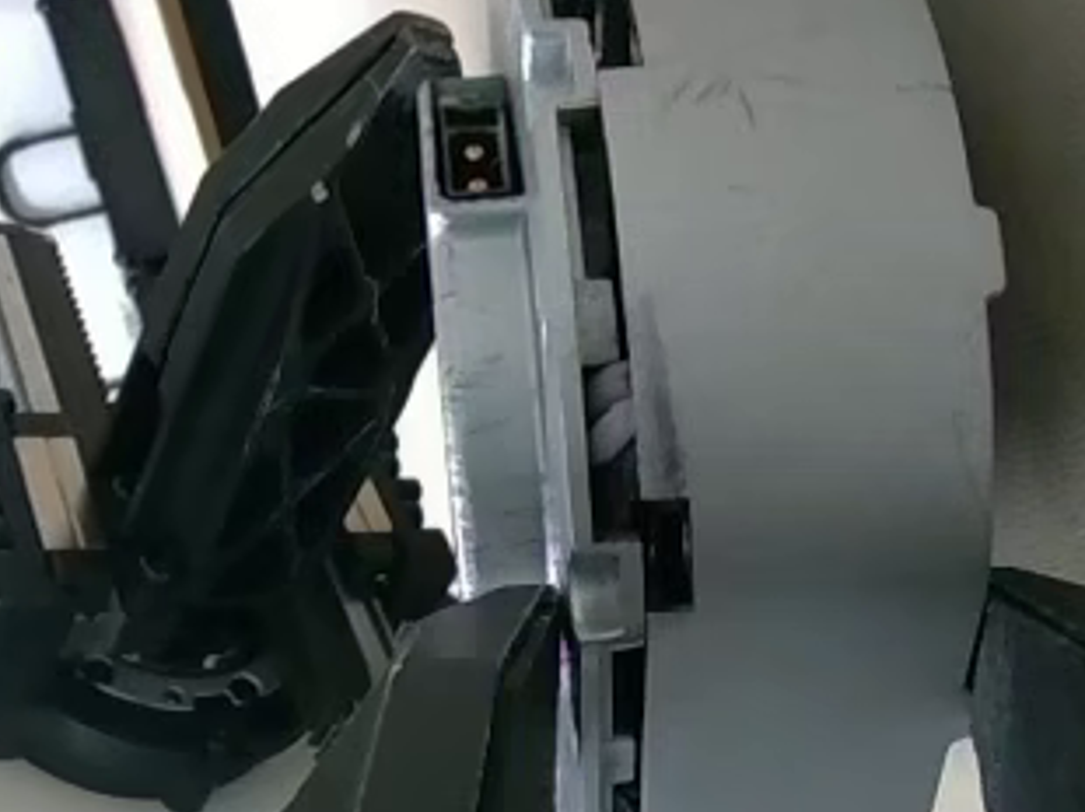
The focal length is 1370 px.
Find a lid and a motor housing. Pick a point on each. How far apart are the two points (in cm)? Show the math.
Lid: pixel (488, 421), depth ≈ 10.2 cm
Motor housing: pixel (796, 337), depth ≈ 8.9 cm
Gap across the image ≈ 2.2 cm
Depth gap = 10.2 - 8.9 = 1.3 cm
Straight-line distance = sqrt(gap across the image^2 + depth gap^2) = sqrt(2.2^2 + 1.3^2) = 2.6 cm
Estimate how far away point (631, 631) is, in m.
0.091
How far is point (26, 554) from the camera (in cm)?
14.7
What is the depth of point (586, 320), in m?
0.091
